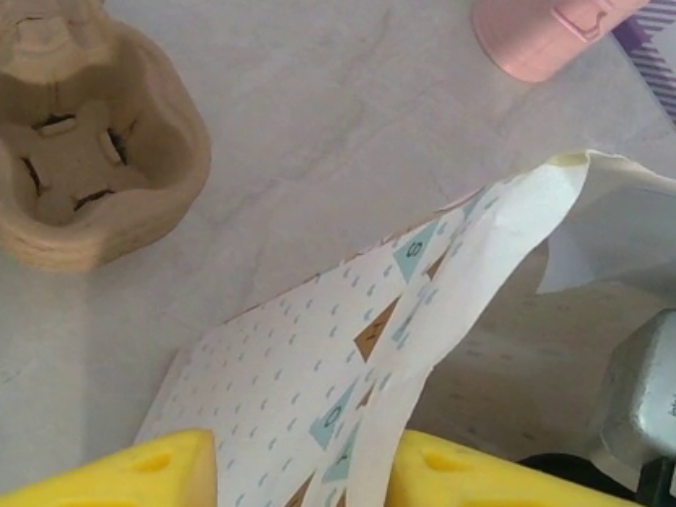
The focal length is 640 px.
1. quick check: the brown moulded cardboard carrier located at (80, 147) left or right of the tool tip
Left for the brown moulded cardboard carrier located at (80, 147).
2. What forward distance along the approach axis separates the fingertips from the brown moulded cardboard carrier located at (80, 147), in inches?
Approximately 9.3 inches.
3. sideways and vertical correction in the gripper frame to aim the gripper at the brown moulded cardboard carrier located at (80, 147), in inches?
Aligning the claw with the brown moulded cardboard carrier located at (80, 147) in gripper coordinates takes 4.2 inches to the left and 1.3 inches down.
